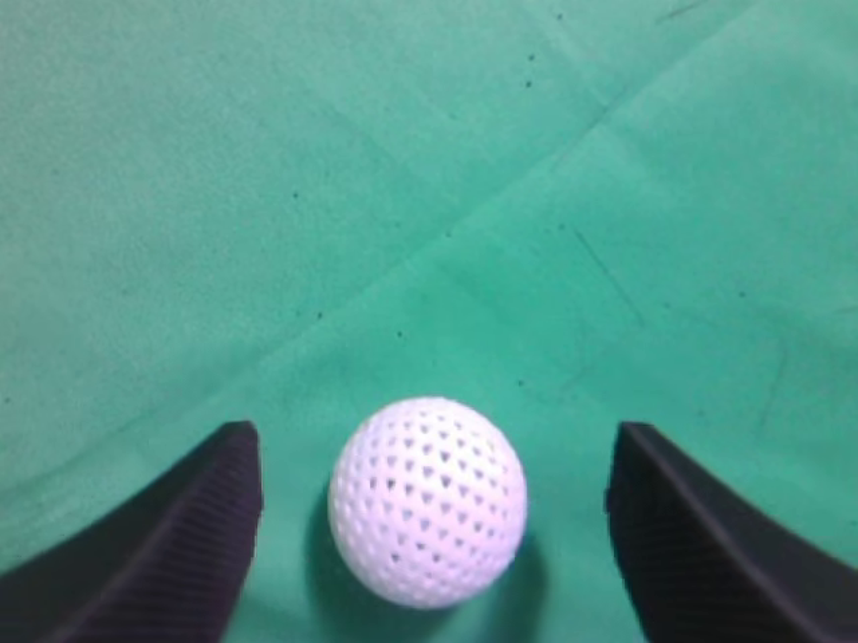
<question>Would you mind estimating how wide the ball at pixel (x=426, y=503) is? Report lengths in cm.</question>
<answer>around 3.9 cm</answer>
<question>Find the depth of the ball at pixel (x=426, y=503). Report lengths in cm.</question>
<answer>around 11.9 cm</answer>
